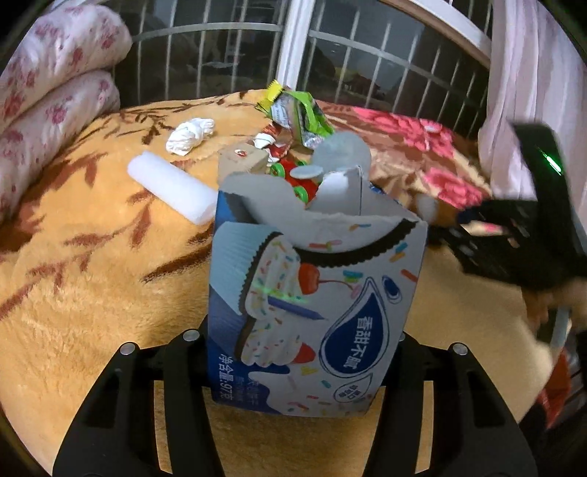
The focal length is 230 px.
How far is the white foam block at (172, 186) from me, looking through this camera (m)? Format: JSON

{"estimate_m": 0.170}

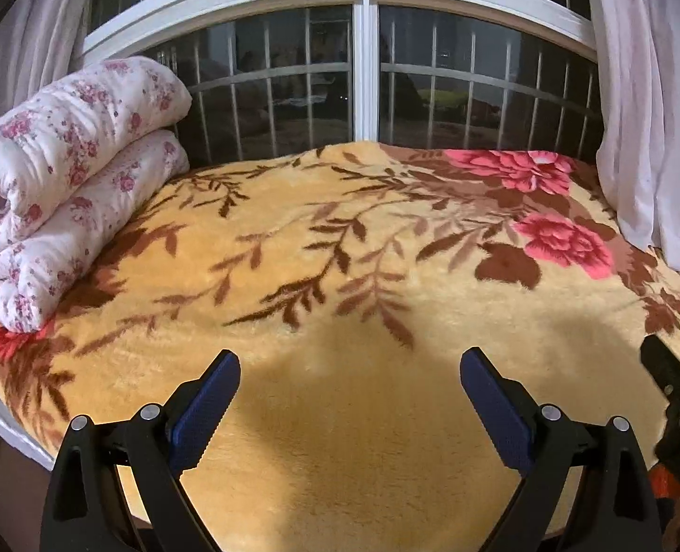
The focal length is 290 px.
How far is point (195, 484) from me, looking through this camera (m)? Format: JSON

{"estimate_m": 0.125}

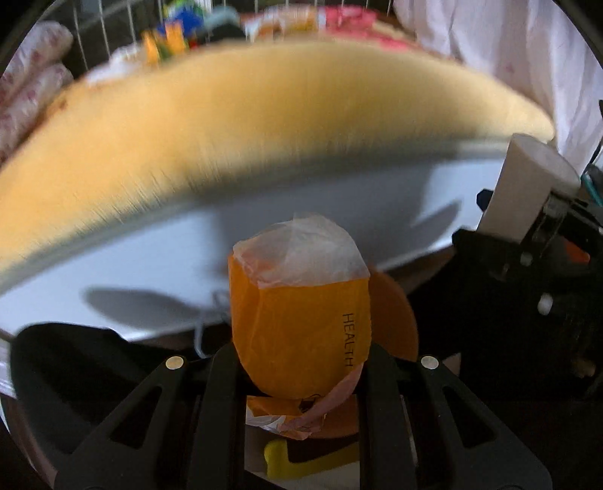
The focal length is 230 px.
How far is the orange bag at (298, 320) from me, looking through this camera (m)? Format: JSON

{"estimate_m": 0.073}

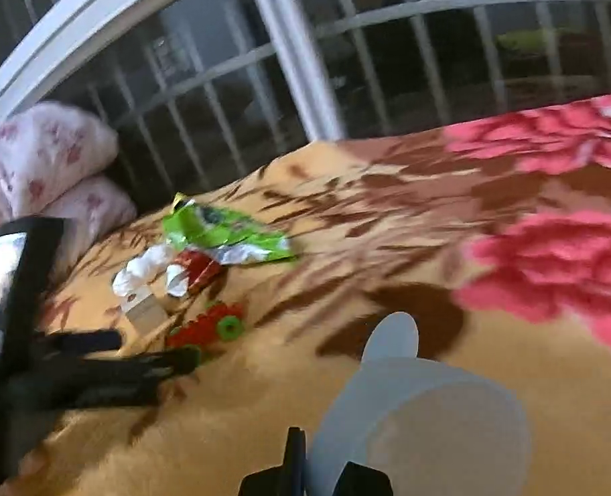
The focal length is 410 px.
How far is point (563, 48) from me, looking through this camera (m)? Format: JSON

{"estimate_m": 0.541}

